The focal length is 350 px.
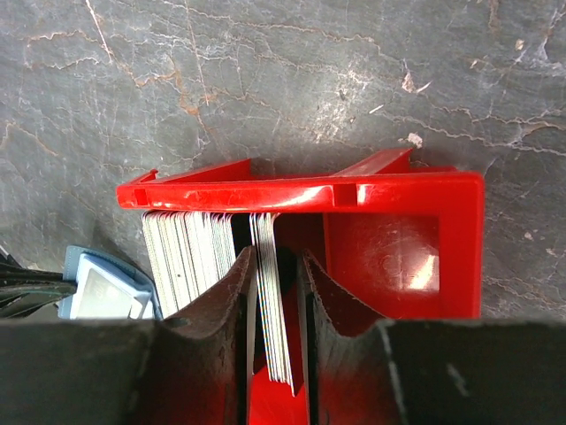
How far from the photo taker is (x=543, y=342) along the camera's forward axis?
1.28 inches

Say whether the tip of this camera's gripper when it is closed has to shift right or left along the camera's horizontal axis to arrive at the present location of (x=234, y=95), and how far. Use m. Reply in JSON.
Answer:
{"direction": "left", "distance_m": 0.025}

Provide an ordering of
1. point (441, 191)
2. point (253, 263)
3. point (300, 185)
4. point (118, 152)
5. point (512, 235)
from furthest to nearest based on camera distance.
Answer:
point (118, 152), point (512, 235), point (253, 263), point (300, 185), point (441, 191)

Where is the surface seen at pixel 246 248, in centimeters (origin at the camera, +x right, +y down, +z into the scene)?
(-1.4, 1.4, 14.2)

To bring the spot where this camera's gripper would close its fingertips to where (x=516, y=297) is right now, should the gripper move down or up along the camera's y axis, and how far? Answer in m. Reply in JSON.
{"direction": "down", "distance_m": 0.021}

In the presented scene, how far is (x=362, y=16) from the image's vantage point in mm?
157

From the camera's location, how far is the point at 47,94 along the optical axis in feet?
0.944

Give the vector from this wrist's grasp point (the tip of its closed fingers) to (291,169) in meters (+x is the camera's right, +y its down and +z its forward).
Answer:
(0.008, -0.043, 0.047)

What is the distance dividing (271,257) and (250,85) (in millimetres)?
105

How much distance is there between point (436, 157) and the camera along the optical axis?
159mm

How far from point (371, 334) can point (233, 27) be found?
0.636 feet

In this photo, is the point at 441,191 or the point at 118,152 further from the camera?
the point at 118,152

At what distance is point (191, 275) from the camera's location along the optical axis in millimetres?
165

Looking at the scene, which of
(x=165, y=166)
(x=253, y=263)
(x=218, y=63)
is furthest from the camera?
(x=165, y=166)

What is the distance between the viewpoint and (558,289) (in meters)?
0.150

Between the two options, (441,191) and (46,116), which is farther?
(46,116)

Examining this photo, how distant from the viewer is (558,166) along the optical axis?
0.138m

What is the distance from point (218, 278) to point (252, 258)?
3.4 cm

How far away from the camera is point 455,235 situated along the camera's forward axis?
0.296 feet

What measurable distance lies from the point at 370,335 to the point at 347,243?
0.479ft

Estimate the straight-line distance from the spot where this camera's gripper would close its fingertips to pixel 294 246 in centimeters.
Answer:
1.0

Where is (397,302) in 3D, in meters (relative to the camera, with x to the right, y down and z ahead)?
(0.057, 0.044, 0.171)

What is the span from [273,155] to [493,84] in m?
0.110

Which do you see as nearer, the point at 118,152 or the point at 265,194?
the point at 265,194

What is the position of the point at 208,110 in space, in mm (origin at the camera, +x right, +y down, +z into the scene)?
(-45, -64, 213)

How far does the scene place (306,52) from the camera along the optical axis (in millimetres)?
174
